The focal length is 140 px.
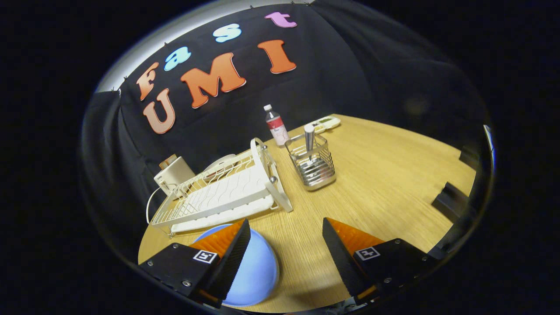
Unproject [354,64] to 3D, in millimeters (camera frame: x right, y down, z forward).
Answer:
(431, -696, 586)

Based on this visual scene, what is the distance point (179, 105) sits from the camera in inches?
24.51

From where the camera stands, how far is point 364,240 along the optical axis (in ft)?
0.270

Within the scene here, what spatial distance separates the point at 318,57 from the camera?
0.593 m

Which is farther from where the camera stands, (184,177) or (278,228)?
(184,177)

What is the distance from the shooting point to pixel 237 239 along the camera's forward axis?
9.7 centimetres

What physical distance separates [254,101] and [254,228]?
2.311 feet

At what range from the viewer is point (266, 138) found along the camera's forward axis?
0.803 meters

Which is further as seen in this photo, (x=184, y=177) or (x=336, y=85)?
(x=336, y=85)

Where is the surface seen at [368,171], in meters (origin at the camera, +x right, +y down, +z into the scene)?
(0.158, 0.017, 0.237)

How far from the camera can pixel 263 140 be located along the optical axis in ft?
2.640

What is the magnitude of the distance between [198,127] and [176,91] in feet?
1.090

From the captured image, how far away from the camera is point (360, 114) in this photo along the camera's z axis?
76.4 cm

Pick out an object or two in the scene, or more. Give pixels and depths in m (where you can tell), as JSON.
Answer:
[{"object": "spoon", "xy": [309, 140]}, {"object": "small bottle", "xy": [276, 126], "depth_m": 0.497}, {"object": "metal wire basket", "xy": [312, 168]}, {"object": "light blue plate", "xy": [256, 271]}, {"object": "white dish rack", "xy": [222, 192], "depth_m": 0.391}, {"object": "table", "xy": [393, 175], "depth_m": 0.195}]

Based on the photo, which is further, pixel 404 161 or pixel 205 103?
pixel 205 103

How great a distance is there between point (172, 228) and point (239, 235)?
1.175ft

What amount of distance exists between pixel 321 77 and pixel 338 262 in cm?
89.0

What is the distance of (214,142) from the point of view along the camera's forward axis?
2.544 feet
